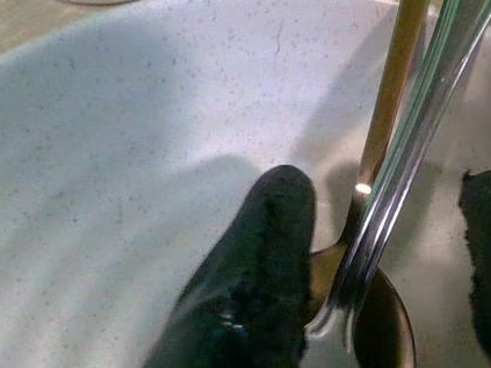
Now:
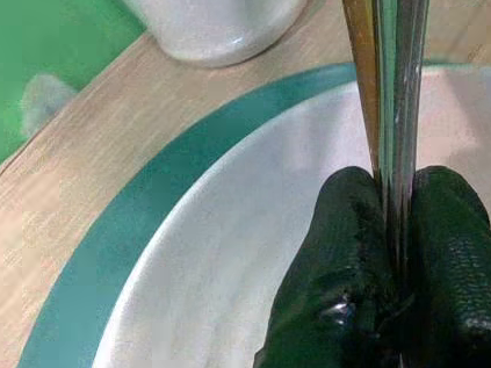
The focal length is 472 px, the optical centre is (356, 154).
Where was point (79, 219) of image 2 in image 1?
out of view
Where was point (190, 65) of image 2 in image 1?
out of view
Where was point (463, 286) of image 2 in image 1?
on the gripper
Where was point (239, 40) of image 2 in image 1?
out of view
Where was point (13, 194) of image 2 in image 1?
out of view
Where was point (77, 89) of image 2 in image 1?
out of view
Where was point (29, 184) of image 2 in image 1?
out of view
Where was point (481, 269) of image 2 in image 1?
on the gripper
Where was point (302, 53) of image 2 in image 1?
hidden
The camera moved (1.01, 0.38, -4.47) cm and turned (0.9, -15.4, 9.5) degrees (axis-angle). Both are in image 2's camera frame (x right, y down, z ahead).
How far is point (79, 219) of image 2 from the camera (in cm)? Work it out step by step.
Same point in image 1: out of view, so can't triangulate
Depth by eye ≈ 25.3 cm
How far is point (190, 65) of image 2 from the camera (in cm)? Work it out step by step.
Same point in image 1: out of view, so can't triangulate
Depth by eye ≈ 29.3 cm
